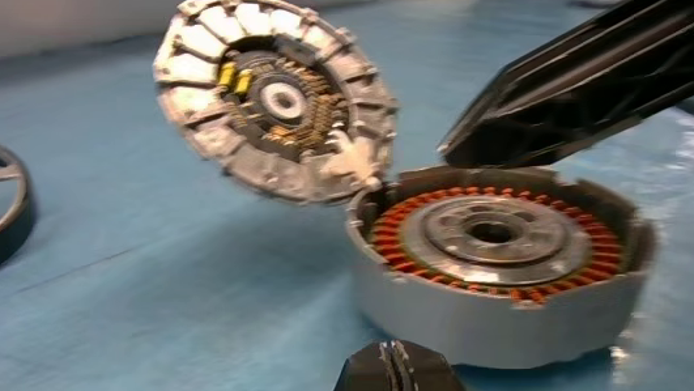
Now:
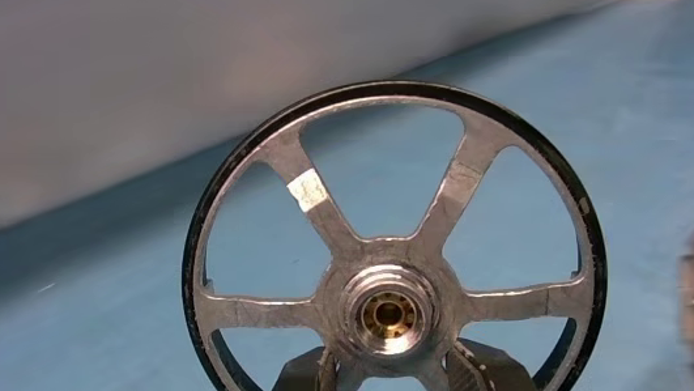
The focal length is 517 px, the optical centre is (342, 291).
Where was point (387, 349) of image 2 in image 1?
moved
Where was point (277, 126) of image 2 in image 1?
moved
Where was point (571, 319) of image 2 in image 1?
on the gripper
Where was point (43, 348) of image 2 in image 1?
out of view
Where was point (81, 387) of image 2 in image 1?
out of view
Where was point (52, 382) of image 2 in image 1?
out of view
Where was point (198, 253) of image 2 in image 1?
moved
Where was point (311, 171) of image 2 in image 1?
moved
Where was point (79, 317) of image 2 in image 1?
out of view
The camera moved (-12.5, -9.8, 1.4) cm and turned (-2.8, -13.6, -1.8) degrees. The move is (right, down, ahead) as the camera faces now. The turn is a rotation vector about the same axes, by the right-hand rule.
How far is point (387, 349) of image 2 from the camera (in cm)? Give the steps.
Match in image 1: it moved, so can't triangulate
Estimated depth ≈ 9.9 cm
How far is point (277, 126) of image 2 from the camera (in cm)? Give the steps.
Match in image 1: it moved, so can't triangulate
Estimated depth ≈ 9.5 cm
